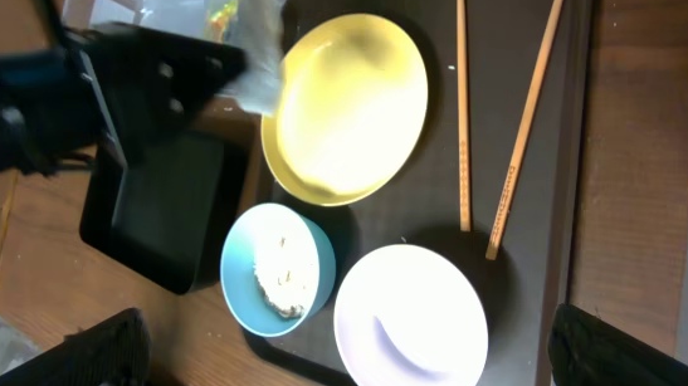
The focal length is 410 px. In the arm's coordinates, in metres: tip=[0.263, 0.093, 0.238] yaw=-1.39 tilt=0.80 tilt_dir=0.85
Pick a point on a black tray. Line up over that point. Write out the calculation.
Black tray: pixel (408, 213)
Spot straight below the gripper: (521, 287)
Gap right in the picture ≈ -0.087 m
Gap up in the picture ≈ 0.060 m
Picture right, in the arm's axes = (cos(yaw), sin(yaw)) = (cos(-1.39), sin(-1.39)) = (0.180, -0.984)
Picture up, in the arm's axes = (-sin(yaw), cos(yaw)) = (0.984, 0.180)
Move = gap right × picture right + gap up × picture up = -0.087 × (0.180, -0.984) + 0.060 × (0.984, 0.180) = (0.043, 0.096) m
Goal = tip + move = (0.263, 0.093) + (0.043, 0.096) = (0.306, 0.189) m
Distance to move = √(0.043² + 0.096²) = 0.105 m
Lined up already (within 0.02 m)? 0.105 ≥ 0.02, so no
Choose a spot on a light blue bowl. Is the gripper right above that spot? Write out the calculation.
Light blue bowl: pixel (271, 215)
Spot straight below the gripper: (521, 287)
Gap right in the picture ≈ -0.214 m
Gap up in the picture ≈ 0.062 m
Picture right, in the arm's axes = (cos(yaw), sin(yaw)) = (cos(-1.39), sin(-1.39)) = (0.180, -0.984)
Picture up, in the arm's axes = (-sin(yaw), cos(yaw)) = (0.984, 0.180)
Move = gap right × picture right + gap up × picture up = -0.214 × (0.180, -0.984) + 0.062 × (0.984, 0.180) = (0.022, 0.222) m
Goal = tip + move = (0.263, 0.093) + (0.022, 0.222) = (0.285, 0.315) m
Distance to move = √(0.022² + 0.222²) = 0.223 m
Lined up (within 0.02 m)? 0.223 ≥ 0.02, so no
